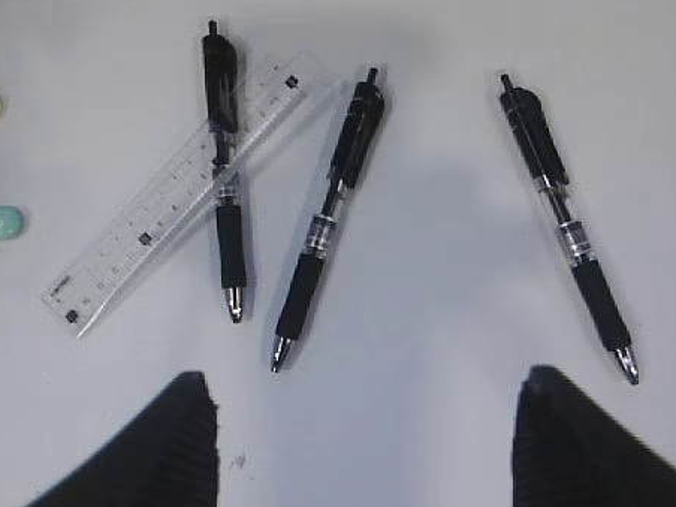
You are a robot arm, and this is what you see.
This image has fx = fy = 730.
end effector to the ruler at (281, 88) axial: 0.236 m.
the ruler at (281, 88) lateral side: Left.
